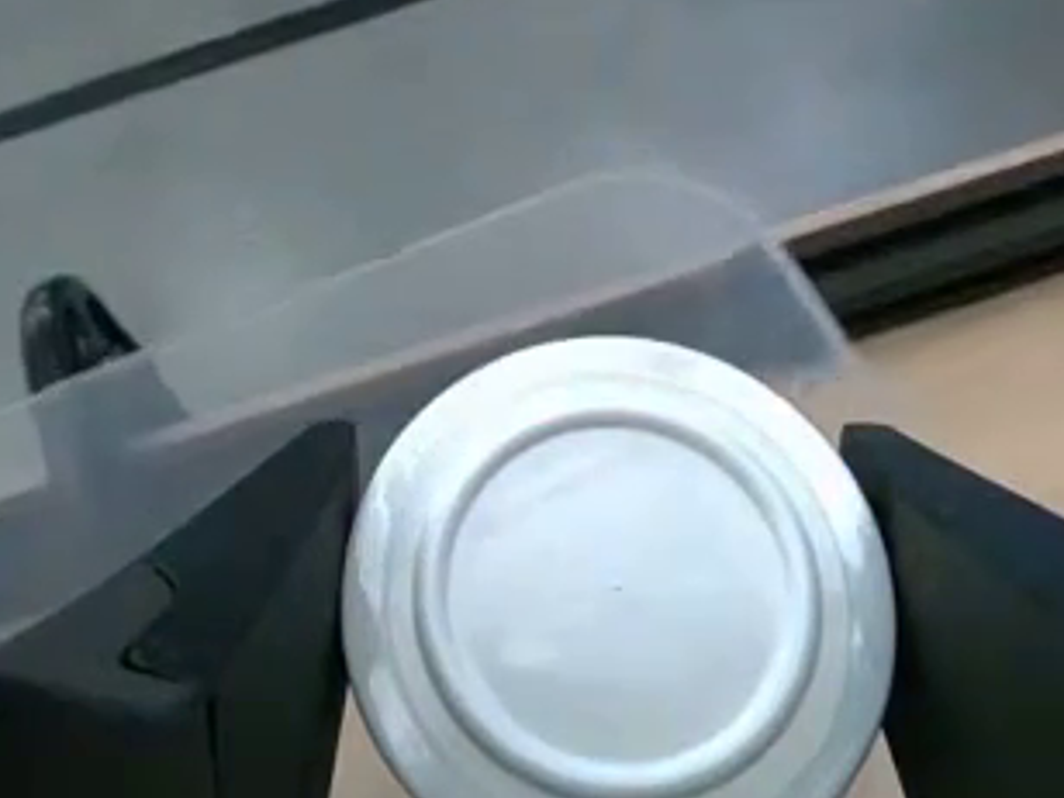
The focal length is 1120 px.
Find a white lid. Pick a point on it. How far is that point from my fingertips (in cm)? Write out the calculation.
Where the fingertips would meet: pixel (570, 480), depth ~ 11.0 cm
White lid: pixel (620, 595), depth ~ 8.9 cm
Ahead = object depth - fingertip depth = 8.9 - 11.0 = -2.1 cm
Right of the fingertips ~ 0.2 cm
Down from the fingertips ~ 0.6 cm
Distance = sqrt(ahead**2 + right**2 + down**2) = sqrt((-2.1)**2 + 0.2**2 + 0.6**2) = 2.2 cm
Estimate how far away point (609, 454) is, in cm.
9.4
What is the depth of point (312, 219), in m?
1.470
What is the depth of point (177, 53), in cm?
172.5
